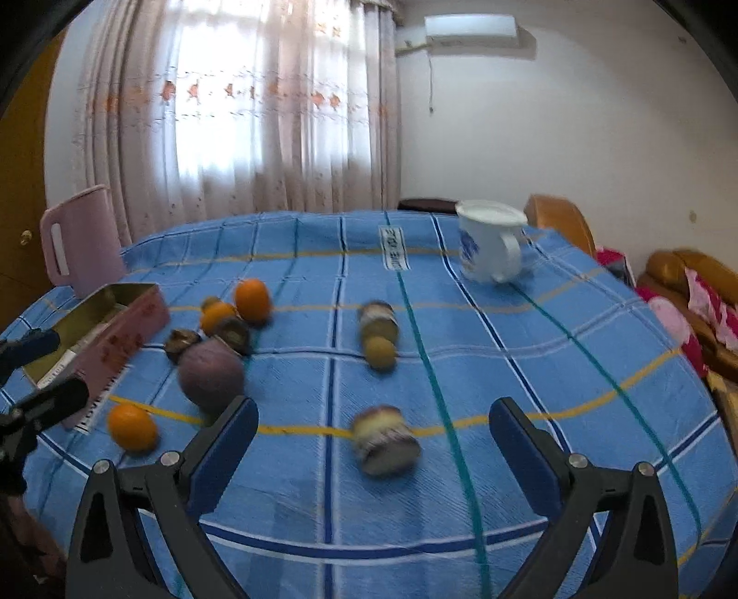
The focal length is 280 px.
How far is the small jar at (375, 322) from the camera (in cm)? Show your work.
Actual size: about 3.2 cm
Edge pixels: (359, 322), (396, 322)
Apparent size = 396 - 359 = 37 px
Distance = focal length * actual size / apparent size = 280 * 3.2 / 37 = 24.2 cm
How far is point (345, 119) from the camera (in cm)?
165.8
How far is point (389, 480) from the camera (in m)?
0.14
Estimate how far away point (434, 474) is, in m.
0.14
